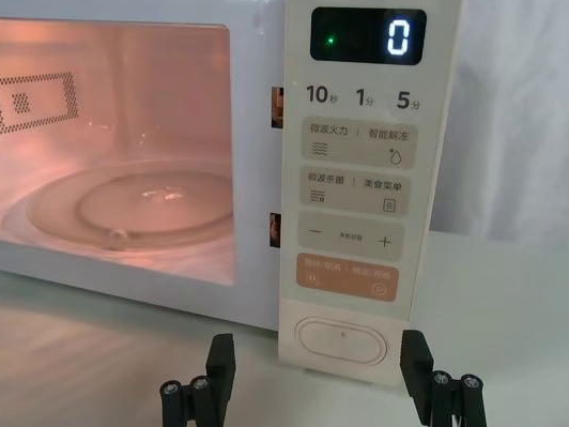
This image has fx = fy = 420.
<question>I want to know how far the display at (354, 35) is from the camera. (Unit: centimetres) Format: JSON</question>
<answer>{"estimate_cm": 19.7}</answer>
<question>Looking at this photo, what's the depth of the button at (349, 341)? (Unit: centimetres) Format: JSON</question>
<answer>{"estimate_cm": 26.1}</answer>
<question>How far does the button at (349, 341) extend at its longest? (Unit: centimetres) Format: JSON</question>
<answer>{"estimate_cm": 5.7}</answer>
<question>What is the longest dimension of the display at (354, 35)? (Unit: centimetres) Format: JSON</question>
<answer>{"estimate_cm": 5.2}</answer>
